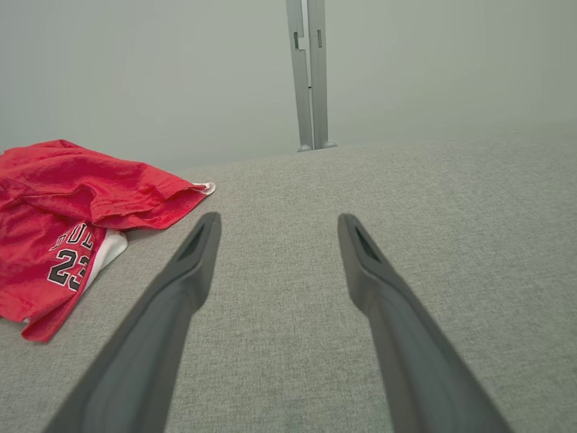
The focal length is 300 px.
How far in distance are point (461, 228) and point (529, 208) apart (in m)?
0.071

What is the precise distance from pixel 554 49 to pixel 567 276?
813 millimetres

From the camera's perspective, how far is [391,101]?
73.6cm

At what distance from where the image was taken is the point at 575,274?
0.697 feet

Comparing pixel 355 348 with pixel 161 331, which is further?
pixel 355 348

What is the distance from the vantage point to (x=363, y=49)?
0.657m

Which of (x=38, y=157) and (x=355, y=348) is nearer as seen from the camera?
(x=355, y=348)

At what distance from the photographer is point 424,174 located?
33.5cm

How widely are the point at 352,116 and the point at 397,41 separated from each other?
18.8 centimetres

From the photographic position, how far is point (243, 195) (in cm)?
34.3

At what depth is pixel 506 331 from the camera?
0.618 ft

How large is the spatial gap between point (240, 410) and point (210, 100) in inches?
25.89

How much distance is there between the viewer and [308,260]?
0.816 ft

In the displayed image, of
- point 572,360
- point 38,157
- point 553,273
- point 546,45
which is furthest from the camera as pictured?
point 546,45

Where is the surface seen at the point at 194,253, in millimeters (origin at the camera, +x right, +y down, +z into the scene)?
(-27, 11, 84)

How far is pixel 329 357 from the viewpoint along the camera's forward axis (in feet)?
0.614

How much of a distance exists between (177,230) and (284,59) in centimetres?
51.5

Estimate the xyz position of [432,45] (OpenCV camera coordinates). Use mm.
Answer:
(331, -394, 671)

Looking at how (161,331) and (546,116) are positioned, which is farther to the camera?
(546,116)

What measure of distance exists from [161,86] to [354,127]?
1.586 feet

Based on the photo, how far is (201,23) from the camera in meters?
0.584

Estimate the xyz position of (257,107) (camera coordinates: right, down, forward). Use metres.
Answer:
(-0.075, -0.265, 0.702)

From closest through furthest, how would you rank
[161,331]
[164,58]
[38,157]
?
[161,331] < [38,157] < [164,58]
